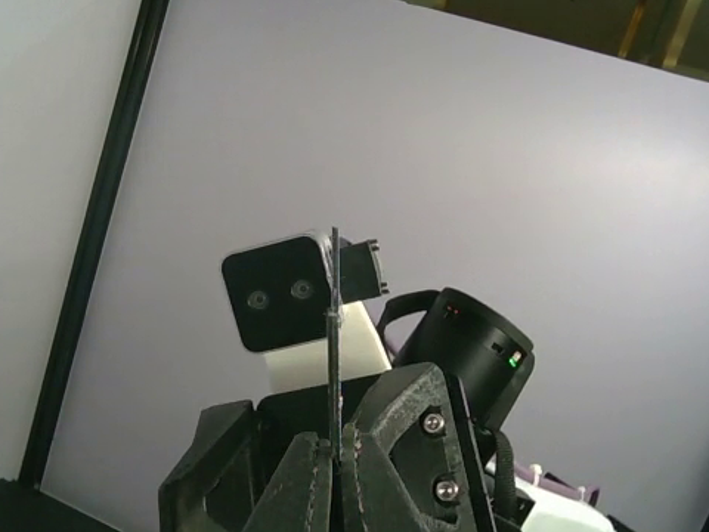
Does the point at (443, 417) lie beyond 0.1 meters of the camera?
Yes

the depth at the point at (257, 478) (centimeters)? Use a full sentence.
From the lens, the point at (257, 478) is about 20 centimeters away.

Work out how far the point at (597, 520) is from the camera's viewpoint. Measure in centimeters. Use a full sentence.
The depth of the point at (597, 520) is 46 centimeters.

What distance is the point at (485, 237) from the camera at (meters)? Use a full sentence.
From the lens, the point at (485, 237) is about 0.83 meters away.

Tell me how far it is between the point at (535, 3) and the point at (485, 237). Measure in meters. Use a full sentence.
Taking depth into account, the point at (535, 3) and the point at (485, 237) are 2.43 meters apart.

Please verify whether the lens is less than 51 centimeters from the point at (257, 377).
No

